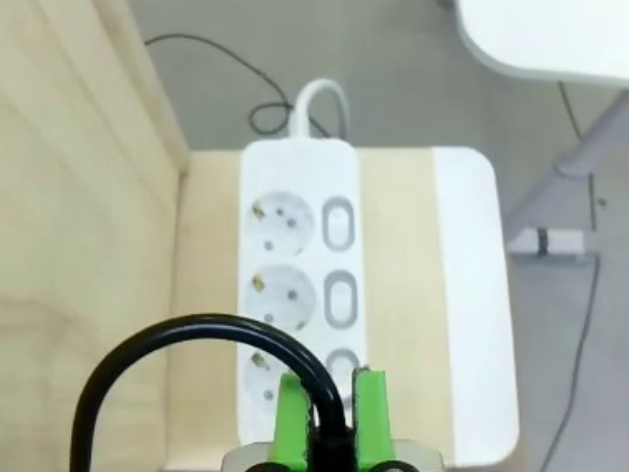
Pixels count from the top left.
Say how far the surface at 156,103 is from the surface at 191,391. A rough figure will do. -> ~16 cm
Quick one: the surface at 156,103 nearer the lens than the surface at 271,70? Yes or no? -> yes
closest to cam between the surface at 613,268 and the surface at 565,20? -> the surface at 565,20
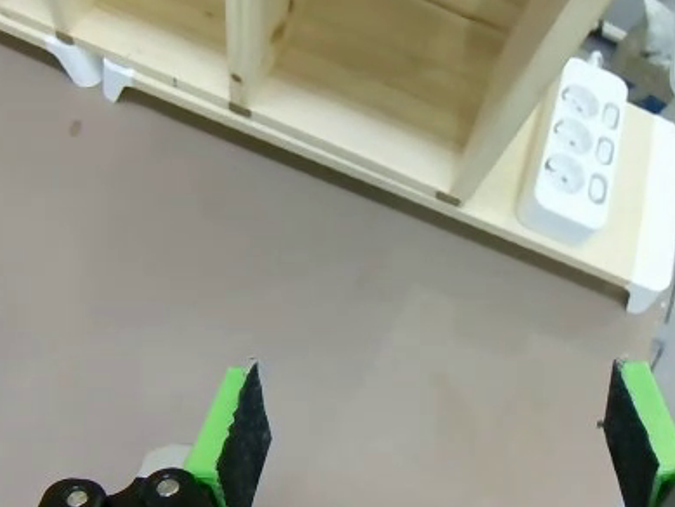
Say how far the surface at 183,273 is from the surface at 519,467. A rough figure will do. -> ~33 cm
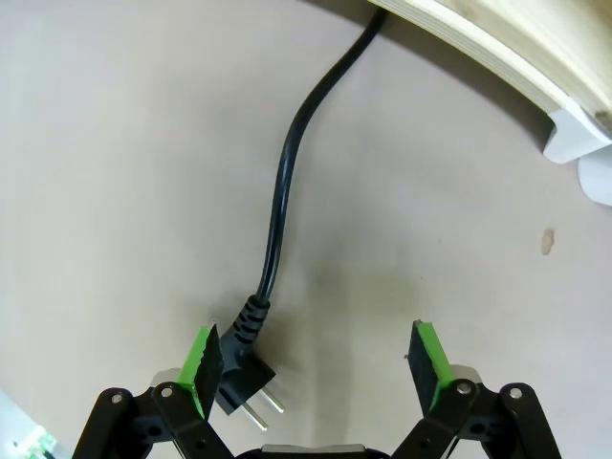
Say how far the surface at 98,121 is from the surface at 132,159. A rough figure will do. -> ~4 cm
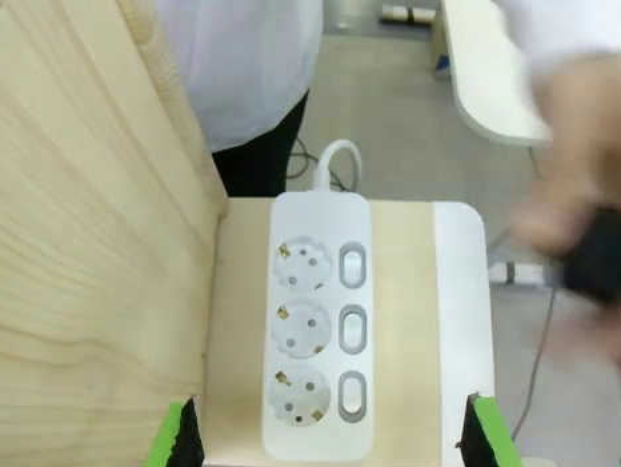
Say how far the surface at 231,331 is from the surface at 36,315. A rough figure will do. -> ~22 cm
